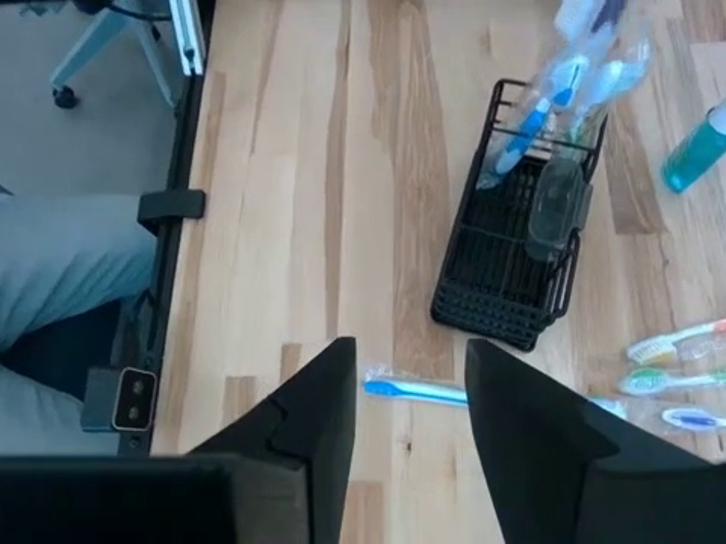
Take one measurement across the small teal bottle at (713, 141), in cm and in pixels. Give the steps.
True span ≈ 2.5 cm
Opposite edges: (698, 127), (725, 152)
Span in the image = √((725 - 698)² + (152 - 127)²) = 37 px
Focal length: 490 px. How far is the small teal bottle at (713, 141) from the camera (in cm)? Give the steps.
Distance = focal length · true span / span in the image = 490 · 2.5 / 37 = 33.1 cm
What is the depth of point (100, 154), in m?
1.51
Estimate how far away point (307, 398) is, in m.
0.07
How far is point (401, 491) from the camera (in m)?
0.35
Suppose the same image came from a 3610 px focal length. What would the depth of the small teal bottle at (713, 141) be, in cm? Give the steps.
Distance = focal length · true span / span in the image = 3610 · 2.5 / 37 = 243.9 cm
